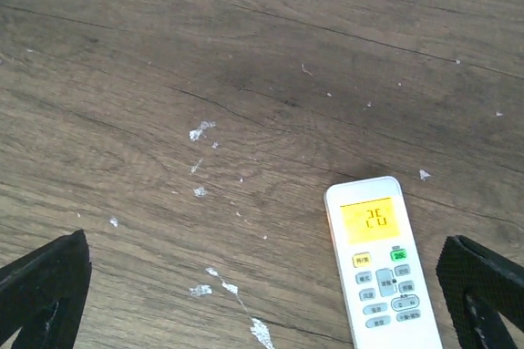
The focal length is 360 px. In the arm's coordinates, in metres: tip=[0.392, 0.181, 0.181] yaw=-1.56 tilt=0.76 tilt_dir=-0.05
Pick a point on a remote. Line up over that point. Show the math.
Remote: at (387, 301)
Where the gripper would land: (255, 252)
Error right in the image ~ 0.087 m
Error up in the image ~ -0.030 m
Image right, in the arm's axes = (cos(yaw), sin(yaw)) = (cos(-1.56), sin(-1.56)) = (0.011, -1.000)
Image up, in the arm's axes = (-sin(yaw), cos(yaw)) = (1.000, 0.011)
Move = error right * image right + error up * image up = 0.087 * (0.011, -1.000) + (-0.030) * (1.000, 0.011) = (-0.029, -0.087) m
New position = tip + move = (0.392, 0.181) + (-0.029, -0.087) = (0.363, 0.094) m
Distance to move = sqrt((-0.029)**2 + (-0.087)**2) = 0.092 m
Lined up before moving (within 0.02 m)? 0.092 >= 0.02, so no
